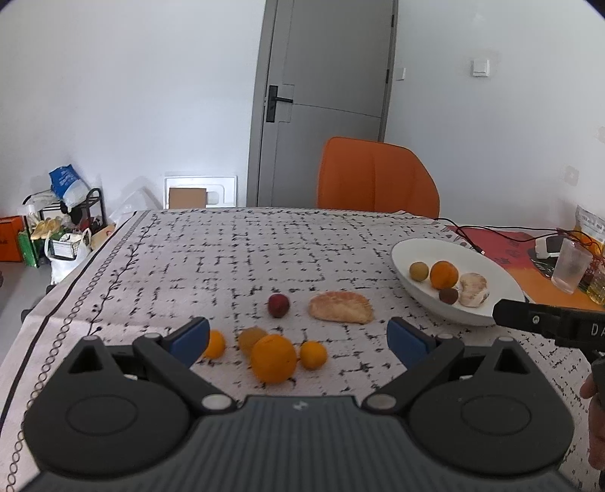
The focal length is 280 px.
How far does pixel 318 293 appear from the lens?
330 millimetres

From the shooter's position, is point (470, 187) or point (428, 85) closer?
point (470, 187)

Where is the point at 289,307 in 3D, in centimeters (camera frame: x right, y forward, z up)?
(-1.1, 30.2, -5.9)

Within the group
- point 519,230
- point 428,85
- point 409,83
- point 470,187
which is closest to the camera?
point 519,230

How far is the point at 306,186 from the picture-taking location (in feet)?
6.04

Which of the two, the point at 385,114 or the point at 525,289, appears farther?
the point at 385,114

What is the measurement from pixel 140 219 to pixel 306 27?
5.392ft

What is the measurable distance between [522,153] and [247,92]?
1.50 metres

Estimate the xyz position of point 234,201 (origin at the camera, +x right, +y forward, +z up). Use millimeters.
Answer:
(-423, 1762, 327)

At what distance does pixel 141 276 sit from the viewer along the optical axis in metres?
0.31

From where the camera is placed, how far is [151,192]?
1641 millimetres

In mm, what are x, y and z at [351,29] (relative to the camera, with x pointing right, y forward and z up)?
(341, 1394, 1462)

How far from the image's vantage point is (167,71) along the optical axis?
4.327 ft

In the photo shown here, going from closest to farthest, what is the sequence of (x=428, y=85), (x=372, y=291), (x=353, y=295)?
(x=353, y=295) < (x=372, y=291) < (x=428, y=85)

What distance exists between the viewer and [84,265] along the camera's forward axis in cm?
32.0

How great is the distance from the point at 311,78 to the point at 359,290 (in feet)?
5.37

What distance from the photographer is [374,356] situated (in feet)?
0.82

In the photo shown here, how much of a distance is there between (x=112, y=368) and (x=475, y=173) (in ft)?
4.37

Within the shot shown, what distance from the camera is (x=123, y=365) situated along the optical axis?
0.08m

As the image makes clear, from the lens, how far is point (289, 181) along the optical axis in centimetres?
180.6

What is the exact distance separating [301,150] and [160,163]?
0.92 meters

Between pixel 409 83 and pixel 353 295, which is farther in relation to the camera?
pixel 409 83

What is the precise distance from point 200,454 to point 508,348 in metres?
0.10
